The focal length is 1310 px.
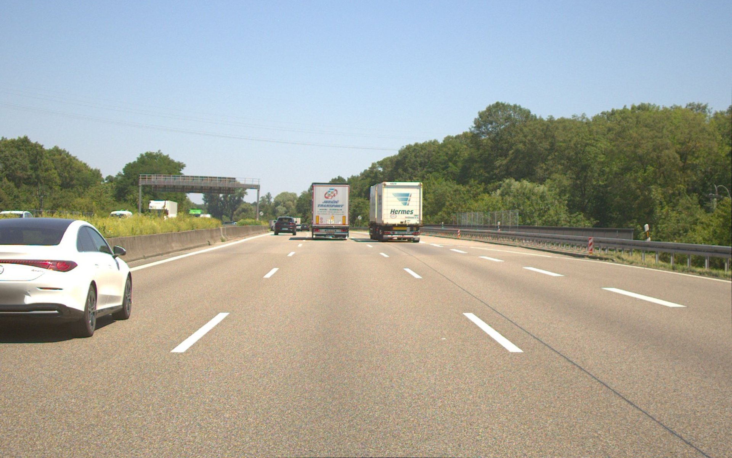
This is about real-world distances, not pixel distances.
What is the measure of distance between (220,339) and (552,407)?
666 cm

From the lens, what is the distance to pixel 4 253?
1349 cm

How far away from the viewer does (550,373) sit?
12.8 m

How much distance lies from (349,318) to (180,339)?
4.13 meters

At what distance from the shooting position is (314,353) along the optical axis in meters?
14.6

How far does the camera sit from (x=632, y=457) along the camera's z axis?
8413 millimetres

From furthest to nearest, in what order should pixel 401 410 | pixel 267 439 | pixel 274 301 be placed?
pixel 274 301
pixel 401 410
pixel 267 439

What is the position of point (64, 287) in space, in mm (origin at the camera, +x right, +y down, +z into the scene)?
(-3208, 671, 14005)

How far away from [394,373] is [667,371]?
2802 millimetres

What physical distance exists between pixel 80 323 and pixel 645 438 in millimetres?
7849

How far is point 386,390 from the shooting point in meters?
11.5

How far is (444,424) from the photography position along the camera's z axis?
966cm

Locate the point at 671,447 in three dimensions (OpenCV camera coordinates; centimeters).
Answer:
(205, 148, 870)

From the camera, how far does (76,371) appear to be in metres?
12.8

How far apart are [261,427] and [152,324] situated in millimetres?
8769

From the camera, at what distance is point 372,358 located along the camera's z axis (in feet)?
46.3

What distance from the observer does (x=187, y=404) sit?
10.5 m

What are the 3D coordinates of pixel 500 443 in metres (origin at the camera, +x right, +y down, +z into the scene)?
(0.93, 1.48, 8.93)

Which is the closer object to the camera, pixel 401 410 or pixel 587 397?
pixel 401 410

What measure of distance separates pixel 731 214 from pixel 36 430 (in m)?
38.8

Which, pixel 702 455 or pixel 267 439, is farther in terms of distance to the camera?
pixel 267 439

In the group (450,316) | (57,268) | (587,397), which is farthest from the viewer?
(450,316)

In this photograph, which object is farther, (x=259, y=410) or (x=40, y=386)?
(x=40, y=386)
